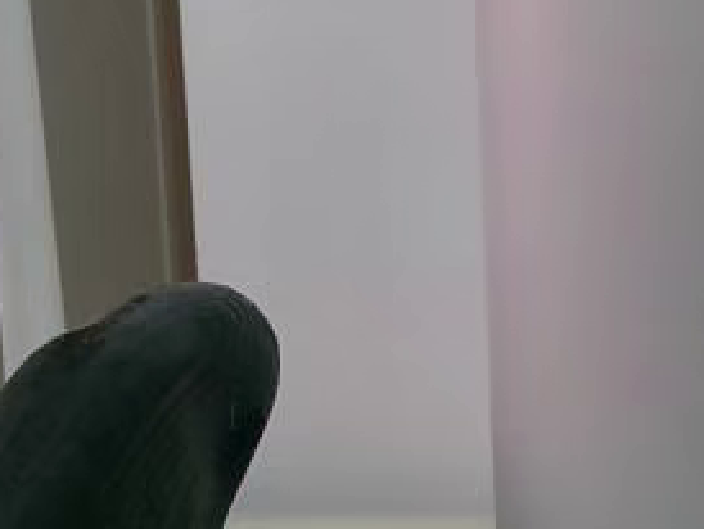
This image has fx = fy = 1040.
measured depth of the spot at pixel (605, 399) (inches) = 2.9
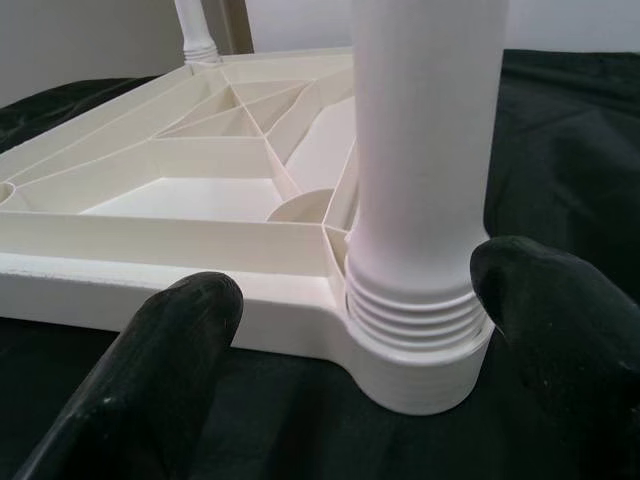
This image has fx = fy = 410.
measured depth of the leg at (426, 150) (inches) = 3.6
